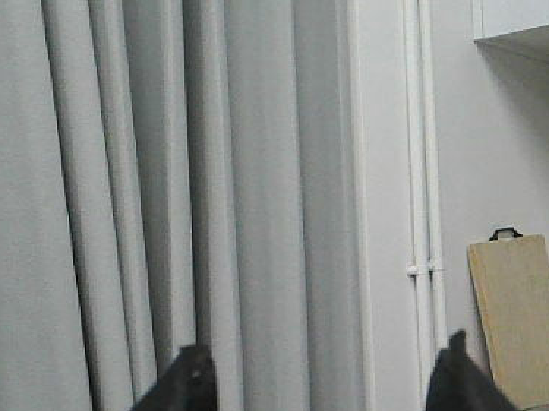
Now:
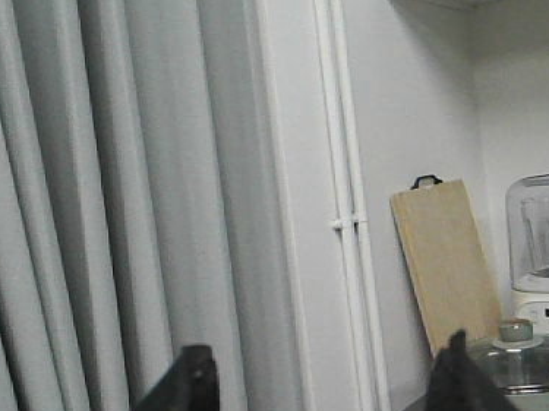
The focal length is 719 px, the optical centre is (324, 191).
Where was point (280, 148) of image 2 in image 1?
[362, 190]
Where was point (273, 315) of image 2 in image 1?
[342, 357]
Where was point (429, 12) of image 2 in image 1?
[519, 65]
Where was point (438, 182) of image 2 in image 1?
[517, 235]
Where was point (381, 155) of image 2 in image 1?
[461, 205]
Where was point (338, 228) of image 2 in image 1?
[413, 275]
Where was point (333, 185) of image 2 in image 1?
[411, 230]
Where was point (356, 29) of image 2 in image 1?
[445, 78]
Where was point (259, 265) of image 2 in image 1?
[333, 305]
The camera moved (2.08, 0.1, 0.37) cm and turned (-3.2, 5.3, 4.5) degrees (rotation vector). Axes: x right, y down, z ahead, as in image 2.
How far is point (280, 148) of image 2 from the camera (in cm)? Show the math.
Match in image 1: (362, 190)
Lens distortion: small
Corrected for the turn = (362, 190) rotated by (3.2, -5.3, -4.5) degrees = (294, 149)
Shift in x = 294 − 280 = 14 px
Pixels from centre = 294 − 324 = -30 px
Depth = (focal length × move right − pixels from centre × move ahead) ÷ shift = (719 × 2.08 − (-30) × 0.37) ÷ 14 = (1495.52 − (-11.1)) ÷ 14 = 1506.62 ÷ 14 = 107.6 cm
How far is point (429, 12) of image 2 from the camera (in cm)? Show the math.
Match in image 1: (519, 65)
Lens distortion: small
Corrected for the turn = (519, 65) rotated by (3.2, -5.3, -4.5) degrees = (439, 14)
Shift in x = 439 − 429 = 10 px
Pixels from centre = 439 − 324 = 115 px
Depth = (focal length × move right − pixels from centre × move ahead) ÷ shift = (719 × 2.08 − 115 × 0.37) ÷ 10 = (1495.52 − 42.55) ÷ 10 = 1452.97 ÷ 10 = 145.3 cm
